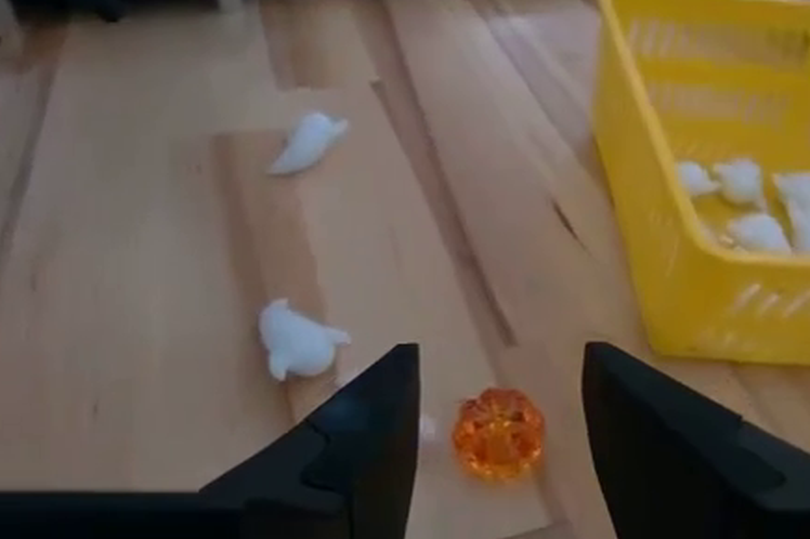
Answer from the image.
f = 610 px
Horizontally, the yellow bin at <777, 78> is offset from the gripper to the right.
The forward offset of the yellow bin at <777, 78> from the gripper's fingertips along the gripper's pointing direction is 7 inches.
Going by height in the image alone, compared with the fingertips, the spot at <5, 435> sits lower.
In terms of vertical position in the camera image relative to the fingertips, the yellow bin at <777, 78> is further up.
